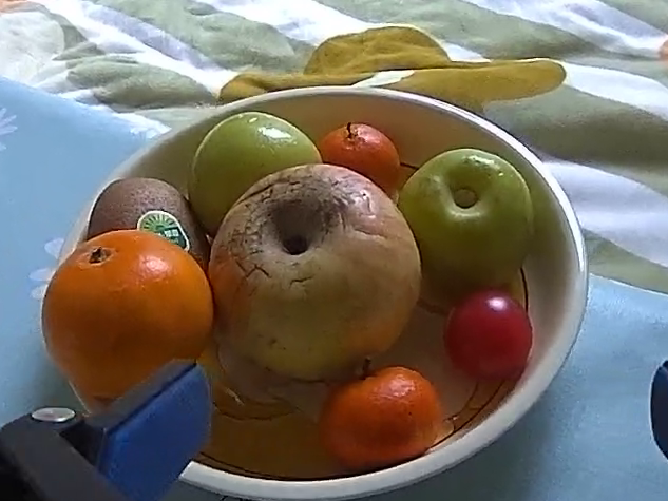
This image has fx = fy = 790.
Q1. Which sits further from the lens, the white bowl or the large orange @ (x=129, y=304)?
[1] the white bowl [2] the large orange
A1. [1]

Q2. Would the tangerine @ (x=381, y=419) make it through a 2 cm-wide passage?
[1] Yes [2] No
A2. [2]

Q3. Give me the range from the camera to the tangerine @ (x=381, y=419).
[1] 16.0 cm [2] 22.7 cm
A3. [2]

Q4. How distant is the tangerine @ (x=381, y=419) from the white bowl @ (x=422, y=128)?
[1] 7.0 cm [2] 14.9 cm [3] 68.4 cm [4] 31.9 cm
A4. [2]

